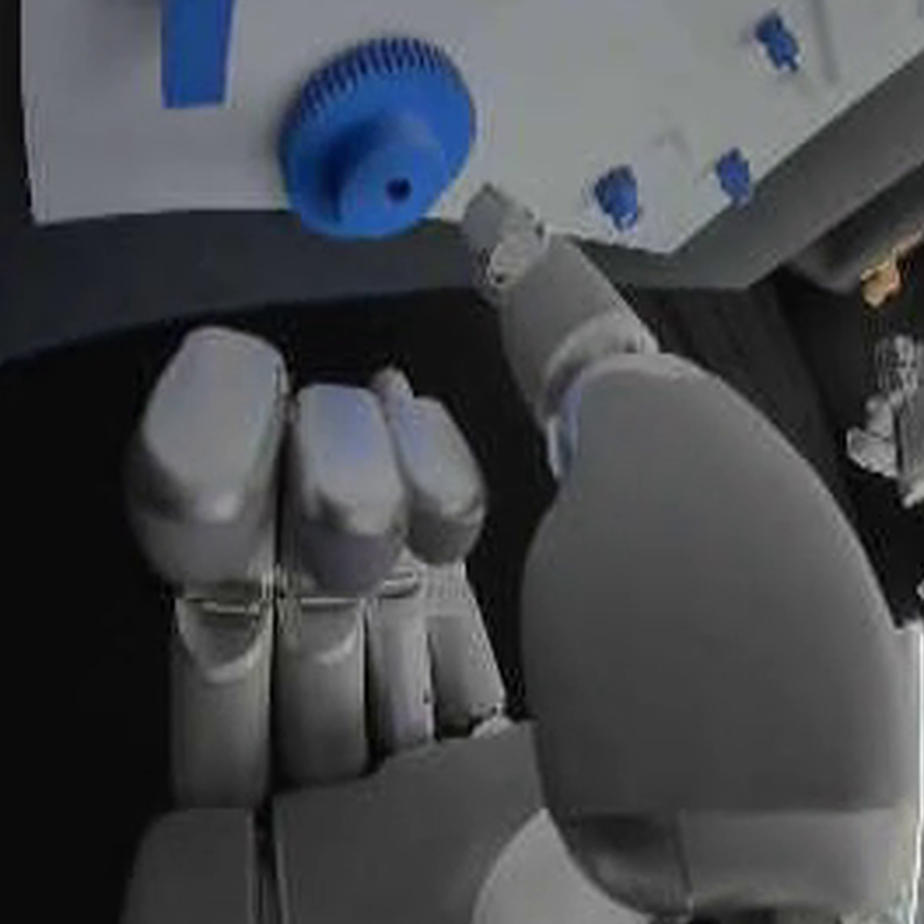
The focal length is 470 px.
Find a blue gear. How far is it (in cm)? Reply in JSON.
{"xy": [376, 134], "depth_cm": 11.6}
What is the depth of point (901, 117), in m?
0.303
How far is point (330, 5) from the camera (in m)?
0.091
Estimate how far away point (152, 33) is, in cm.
7.1
